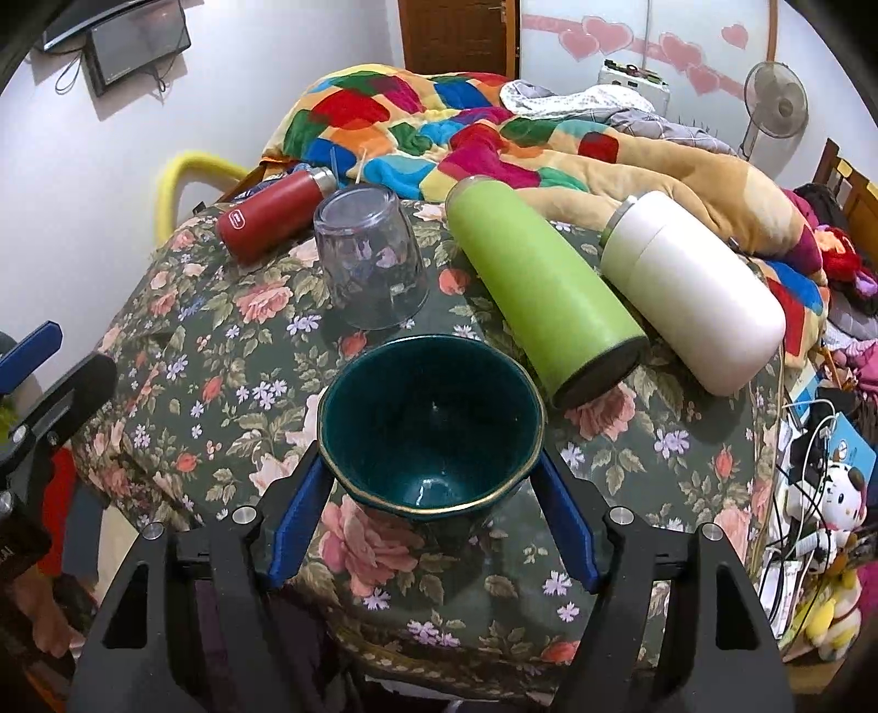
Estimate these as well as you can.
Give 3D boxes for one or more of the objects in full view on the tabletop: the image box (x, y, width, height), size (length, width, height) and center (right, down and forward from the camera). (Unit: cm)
1. green tumbler: [446, 176, 202, 233], [16.5, 5.3, 6.2], [5.3, -4.7, 20.7] cm

